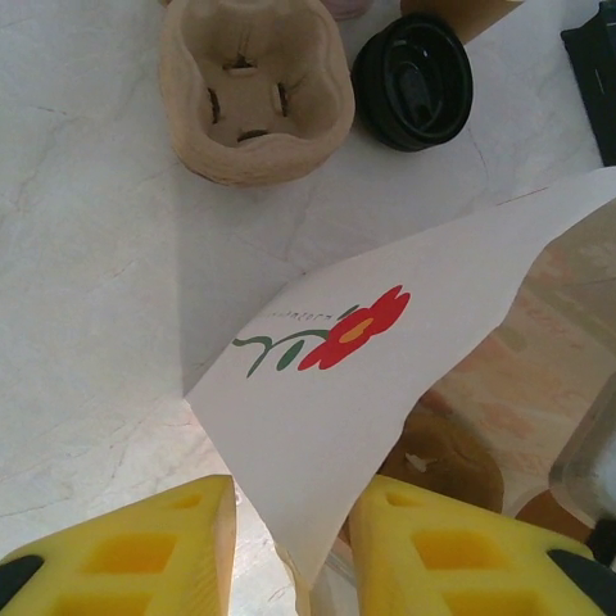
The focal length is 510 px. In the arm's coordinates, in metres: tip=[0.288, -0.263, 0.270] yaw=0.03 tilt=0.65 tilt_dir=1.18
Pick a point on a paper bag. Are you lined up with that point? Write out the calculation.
Paper bag: pixel (302, 404)
Going straight down, the gripper lands at: (292, 500)
Offset right in the picture: about 0.015 m
Offset up in the picture: about 0.015 m
Picture right, in the arm's axes = (cos(yaw), sin(yaw)) = (cos(0.03), sin(0.03)) = (1.000, 0.030)
Picture up, in the arm's axes = (-sin(yaw), cos(yaw)) = (-0.030, 1.000)
Move = offset right * picture right + offset up * picture up = 0.015 * (1.000, 0.030) + 0.015 * (-0.030, 1.000) = (0.015, 0.015) m
Goal = tip + move = (0.288, -0.263) + (0.015, 0.015) = (0.303, -0.248) m
Distance to move = sqrt(0.015^2 + 0.015^2) = 0.021 m
Lined up (within 0.02 m)? 0.021 >= 0.02, so no
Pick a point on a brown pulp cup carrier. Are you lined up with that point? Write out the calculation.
Brown pulp cup carrier: pixel (257, 86)
Going straight down, the gripper lands at: (292, 500)
Offset right in the picture: about 0.041 m, after correcting for the viewing angle (in raw pixels, the point is left of the landing spot)
Offset up in the picture: about 0.205 m
Picture right, in the arm's axes = (cos(yaw), sin(yaw)) = (cos(0.03), sin(0.03)) = (1.000, 0.030)
Picture up, in the arm's axes = (-sin(yaw), cos(yaw)) = (-0.030, 1.000)
Move = offset right * picture right + offset up * picture up = 0.041 * (1.000, 0.030) + 0.205 * (-0.030, 1.000) = (0.035, 0.206) m
Goal = tip + move = (0.288, -0.263) + (0.035, 0.206) = (0.323, -0.057) m
Distance to move = sqrt(0.035^2 + 0.206^2) = 0.209 m
Lined up (within 0.02 m)? 0.209 >= 0.02, so no
